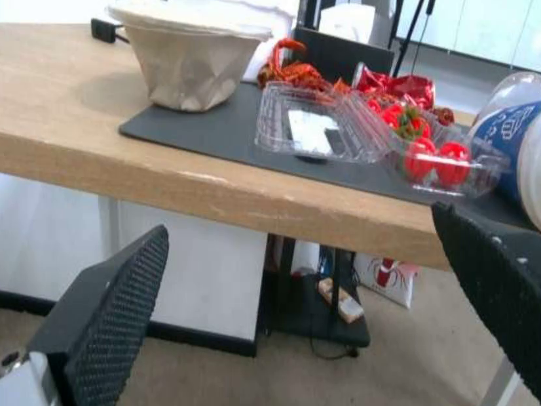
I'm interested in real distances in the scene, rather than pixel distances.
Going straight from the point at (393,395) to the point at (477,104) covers 2510 millimeters.
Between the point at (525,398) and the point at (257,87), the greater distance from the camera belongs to the point at (525,398).
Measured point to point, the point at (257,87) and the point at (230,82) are 141 millimeters apart.
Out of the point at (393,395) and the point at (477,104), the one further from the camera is the point at (477,104).
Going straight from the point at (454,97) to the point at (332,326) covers 2393 millimeters.
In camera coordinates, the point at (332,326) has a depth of 1137 millimeters.
